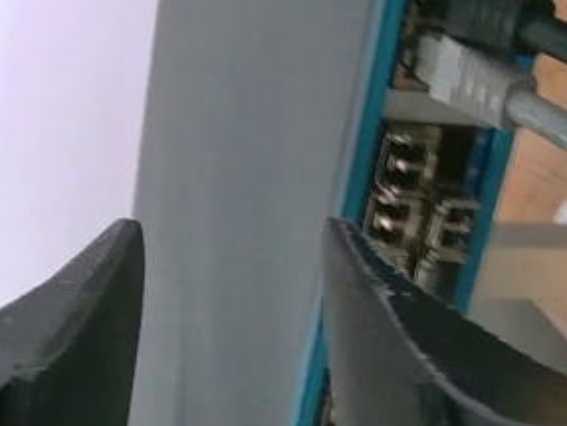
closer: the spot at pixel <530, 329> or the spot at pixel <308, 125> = spot at pixel <308, 125>
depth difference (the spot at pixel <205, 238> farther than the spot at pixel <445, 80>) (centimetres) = 13.1
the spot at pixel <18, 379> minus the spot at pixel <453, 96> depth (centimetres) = -9.0
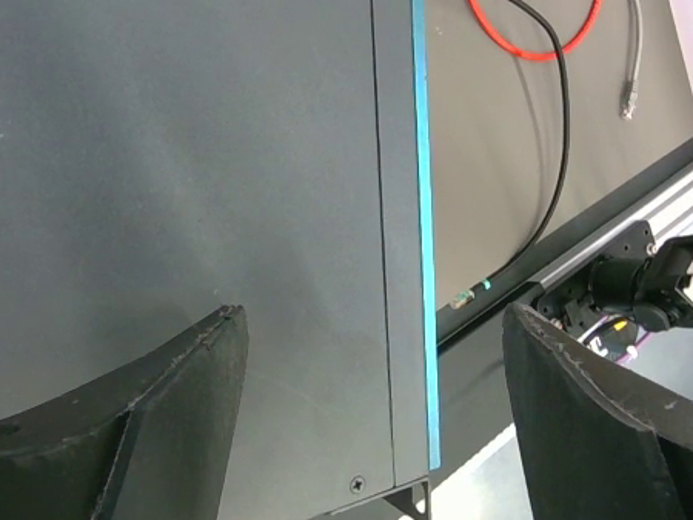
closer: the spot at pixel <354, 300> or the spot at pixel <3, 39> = spot at pixel <3, 39>
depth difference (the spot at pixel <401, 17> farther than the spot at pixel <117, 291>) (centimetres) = 3.5
